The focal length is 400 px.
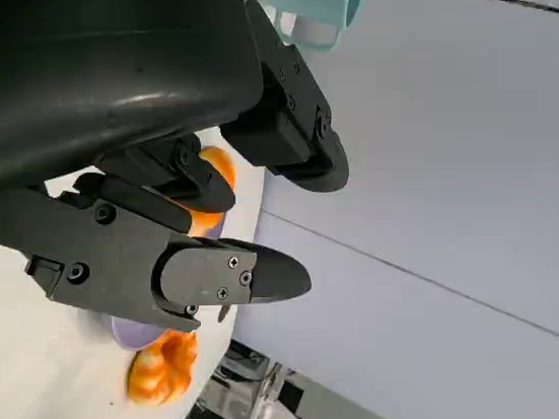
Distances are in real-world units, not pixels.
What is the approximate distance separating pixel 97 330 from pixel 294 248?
437 mm

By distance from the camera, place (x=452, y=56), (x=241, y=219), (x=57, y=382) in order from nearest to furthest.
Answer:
1. (x=57, y=382)
2. (x=452, y=56)
3. (x=241, y=219)

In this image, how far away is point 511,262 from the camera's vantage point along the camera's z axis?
58.3 centimetres

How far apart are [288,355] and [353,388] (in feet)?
0.47

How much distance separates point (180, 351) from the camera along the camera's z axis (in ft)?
1.56

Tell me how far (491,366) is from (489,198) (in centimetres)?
29.6

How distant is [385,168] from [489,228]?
0.17 m

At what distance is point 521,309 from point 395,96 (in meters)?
0.37

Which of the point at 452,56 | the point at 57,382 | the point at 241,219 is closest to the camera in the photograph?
the point at 57,382

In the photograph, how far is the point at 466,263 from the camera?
61.1cm

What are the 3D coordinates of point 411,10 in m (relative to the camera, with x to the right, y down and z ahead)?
(0.169, -0.257, 0.512)

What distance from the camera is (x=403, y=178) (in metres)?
0.60

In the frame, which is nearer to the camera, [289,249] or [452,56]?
[452,56]

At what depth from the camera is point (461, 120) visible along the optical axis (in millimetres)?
539

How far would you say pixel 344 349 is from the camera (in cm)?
77.7

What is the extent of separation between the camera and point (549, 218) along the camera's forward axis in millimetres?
541

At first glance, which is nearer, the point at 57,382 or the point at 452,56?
the point at 57,382

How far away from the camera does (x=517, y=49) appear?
48.3 cm

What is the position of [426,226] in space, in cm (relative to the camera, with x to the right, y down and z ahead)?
(22.3, 2.6, 61.5)

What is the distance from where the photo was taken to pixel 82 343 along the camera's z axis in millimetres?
318

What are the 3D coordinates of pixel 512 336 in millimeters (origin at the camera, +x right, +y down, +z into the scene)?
(360, 197, 625)

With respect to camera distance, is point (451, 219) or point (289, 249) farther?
point (289, 249)

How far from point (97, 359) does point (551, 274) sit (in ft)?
1.92
